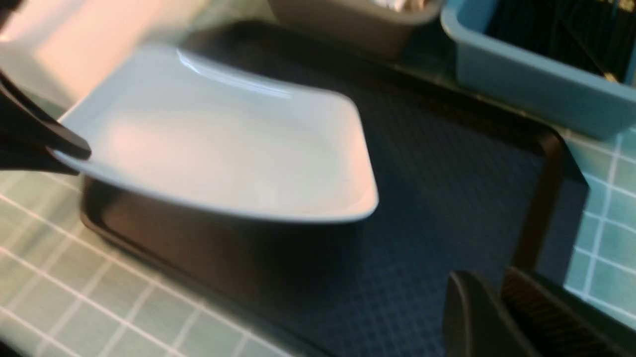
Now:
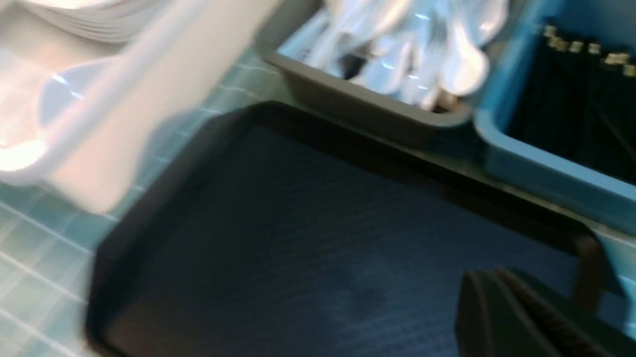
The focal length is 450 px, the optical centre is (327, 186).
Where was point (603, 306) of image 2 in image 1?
[561, 191]
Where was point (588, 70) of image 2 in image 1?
out of view
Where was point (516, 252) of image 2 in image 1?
[484, 152]
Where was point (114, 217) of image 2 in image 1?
hidden
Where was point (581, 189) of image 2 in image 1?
[544, 85]
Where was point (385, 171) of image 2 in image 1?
[361, 82]
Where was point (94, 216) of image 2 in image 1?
hidden
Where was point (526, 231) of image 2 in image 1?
[494, 135]
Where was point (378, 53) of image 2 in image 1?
out of view
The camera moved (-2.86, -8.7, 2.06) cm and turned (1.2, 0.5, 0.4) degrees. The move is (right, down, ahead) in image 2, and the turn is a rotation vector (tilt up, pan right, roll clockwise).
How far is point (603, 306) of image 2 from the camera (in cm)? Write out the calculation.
Match in image 1: (561, 191)
Lens distortion: small
Without the rotation = (561, 191) rotated by (-1.2, -0.5, -0.4) degrees = (556, 199)
Parallax in y = 199 - 306 = -107 px
Pixels from centre = 199 - 186 = 13 px
Depth = (focal length * move down - pixels from centre * move ahead) / parallax = (450 * (-8.7) - 13 * 2.06) / (-107) = (-3915 - 26.78) / (-107) = -3941.78 / (-107) = 36.8 cm
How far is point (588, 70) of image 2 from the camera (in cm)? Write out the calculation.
Match in image 1: out of view, so can't triangulate
Estimated depth ~ 52.5 cm
